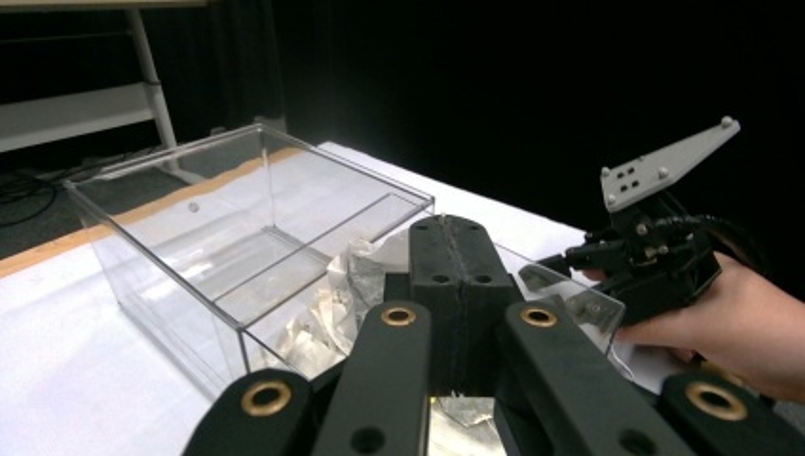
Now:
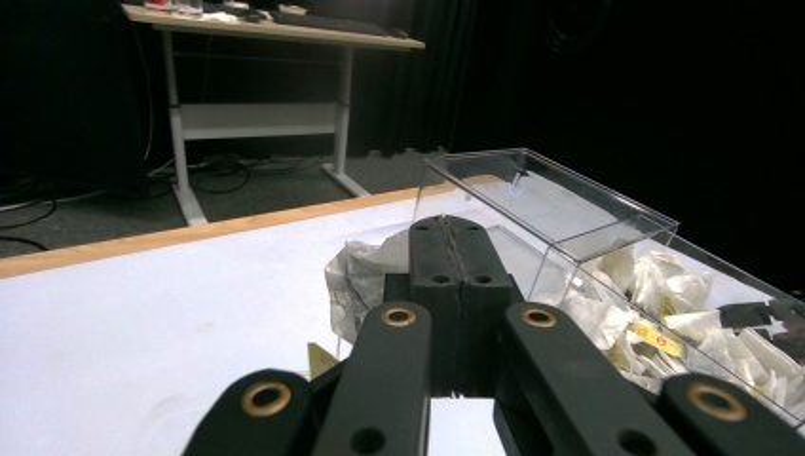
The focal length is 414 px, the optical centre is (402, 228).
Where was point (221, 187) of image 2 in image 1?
[16, 215]
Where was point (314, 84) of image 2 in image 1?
[107, 63]
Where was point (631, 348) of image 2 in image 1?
hidden
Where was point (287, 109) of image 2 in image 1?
[77, 100]
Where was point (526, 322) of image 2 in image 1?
on the gripper
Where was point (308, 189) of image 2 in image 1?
[139, 190]
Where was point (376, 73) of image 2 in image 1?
[188, 37]
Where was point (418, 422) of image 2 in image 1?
on the gripper
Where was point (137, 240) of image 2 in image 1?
out of view
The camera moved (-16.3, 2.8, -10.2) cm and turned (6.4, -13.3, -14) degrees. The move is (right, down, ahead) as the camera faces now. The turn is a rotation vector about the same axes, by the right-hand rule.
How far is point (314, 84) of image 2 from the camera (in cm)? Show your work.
Same point in image 1: (107, 63)
Lens distortion: small
With the camera's turn undone = (107, 63) rotated by (-6.4, 13.3, 14) degrees = (275, 84)
Shift in x = 275 - 314 = -39 px
Pixels from centre = 275 - 402 = -127 px
Depth = (focal length * move right - pixels from centre * move ahead) / shift = (414 * (-16.3) - (-127) * (-10.2)) / (-39) = (-6748.2 - 1295.4) / (-39) = -8043.6 / (-39) = 206.2 cm
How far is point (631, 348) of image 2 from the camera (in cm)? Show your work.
Same point in image 1: hidden, so can't triangulate
Depth ~ 30.0 cm
